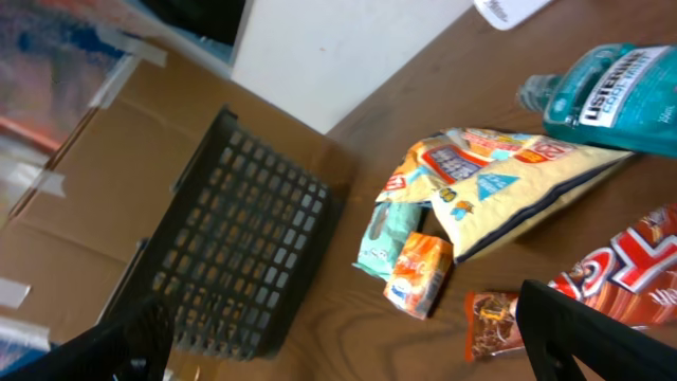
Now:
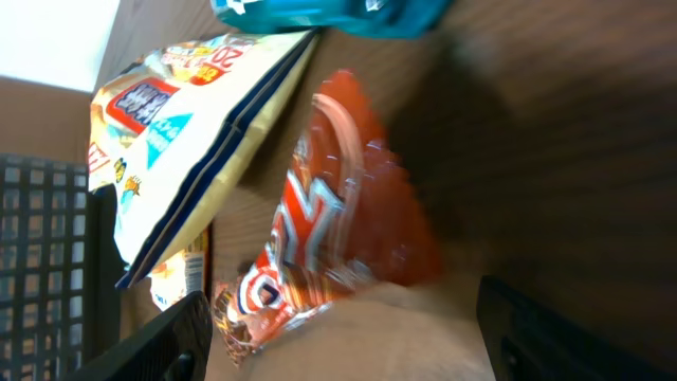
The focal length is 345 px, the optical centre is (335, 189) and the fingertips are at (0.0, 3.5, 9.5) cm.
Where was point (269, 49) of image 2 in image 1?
[588, 155]
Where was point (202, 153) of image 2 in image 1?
[530, 202]
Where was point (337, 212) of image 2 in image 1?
out of view
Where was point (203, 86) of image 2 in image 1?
[529, 163]
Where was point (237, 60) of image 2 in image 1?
[559, 155]
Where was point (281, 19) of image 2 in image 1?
[603, 139]
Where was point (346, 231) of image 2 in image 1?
out of view
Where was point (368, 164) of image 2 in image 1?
out of view
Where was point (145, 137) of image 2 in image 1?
[475, 181]
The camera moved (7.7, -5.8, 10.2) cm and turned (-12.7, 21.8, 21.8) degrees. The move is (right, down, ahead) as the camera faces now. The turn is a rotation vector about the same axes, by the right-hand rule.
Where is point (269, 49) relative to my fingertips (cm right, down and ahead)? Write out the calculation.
In image 1: (588, 155)
Lens distortion: small
With the camera's turn undone = (588, 155) rotated by (12.7, -21.8, -21.8) degrees = (397, 27)
Parallax in x = 397 - 269 = 128 px
Pixels from centre = 397 - 335 = 62 px
Depth = (focal length * move right - pixels from centre * move ahead) / parallax = (345 * 7.7 - 62 * 10.2) / 128 = (2656.5 - 632.4) / 128 = 2024.1 / 128 = 15.8 cm
Right of the camera = (x - centre x) * depth / focal length = (269 - 335) * 15.8 / 345 = -3.0 cm
Down from the camera = (y - centre y) * depth / focal length = (49 - 189) * 15.8 / 345 = -6.4 cm
Offset = (right, down, depth) - fingertips = (-3.0, -6.4, 15.8) - (0.0, 3.5, 9.5) = (-3.0, -9.9, 6.3) cm
Between the fingers? no
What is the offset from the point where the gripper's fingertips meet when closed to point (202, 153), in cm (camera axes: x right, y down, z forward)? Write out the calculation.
In image 1: (530, 202)
Lens distortion: small
With the camera's turn undone = (530, 202) rotated by (12.7, -21.8, -21.8) degrees = (366, 85)
Parallax in x = 366 - 202 = 164 px
Pixels from centre = 366 - 335 = 31 px
Depth = (focal length * move right - pixels from centre * move ahead) / parallax = (345 * 7.7 - 31 * 10.2) / 164 = (2656.5 - 316.2) / 164 = 2340.3 / 164 = 14.3 cm
Right of the camera = (x - centre x) * depth / focal length = (202 - 335) * 14.3 / 345 = -5.5 cm
Down from the camera = (y - centre y) * depth / focal length = (153 - 189) * 14.3 / 345 = -1.5 cm
Offset = (right, down, depth) - fingertips = (-5.5, -1.5, 14.3) - (0.0, 3.5, 9.5) = (-5.5, -5.0, 4.8) cm
Between the fingers? no
